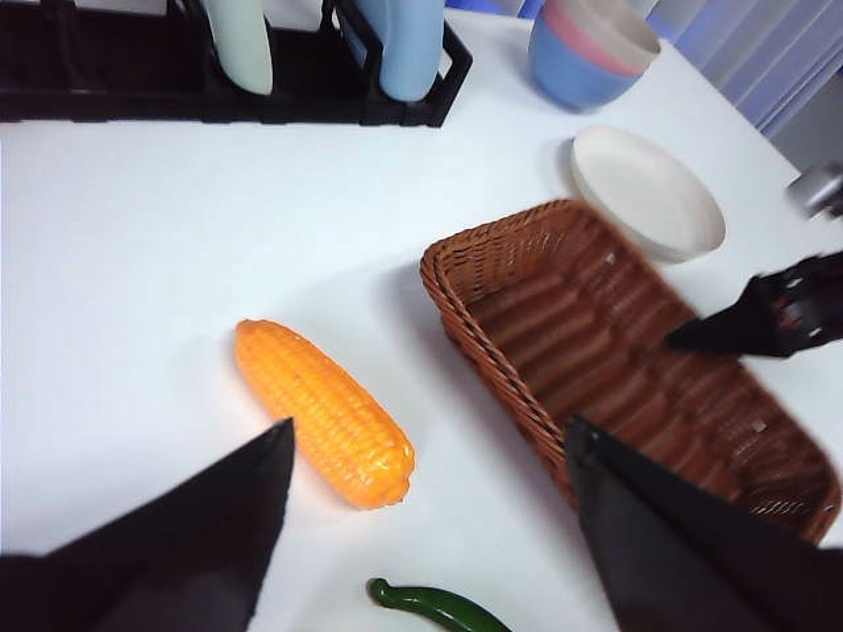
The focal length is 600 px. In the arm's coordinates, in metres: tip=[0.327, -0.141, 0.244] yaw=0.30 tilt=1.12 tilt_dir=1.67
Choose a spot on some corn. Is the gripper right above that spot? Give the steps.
Corn: at (323, 412)
Spot straight below the gripper: below the image
Offset right in the image ≈ 0.006 m
Offset up in the image ≈ 0.110 m
Image right, in the arm's axes = (cos(yaw), sin(yaw)) = (cos(0.30), sin(0.30)) = (0.955, 0.296)
Image up, in the arm's axes = (-sin(yaw), cos(yaw)) = (-0.296, 0.955)
Move = offset right × image right + offset up × image up = 0.006 × (0.955, 0.296) + 0.110 × (-0.296, 0.955) = (-0.027, 0.107) m
Target = tip + move = (0.327, -0.141) + (-0.027, 0.107) = (0.300, -0.034) m
Length of the move = √((-0.027)² + 0.107²) = 0.110 m
Lined up (within 0.02 m)? 0.110 ≥ 0.02, so no
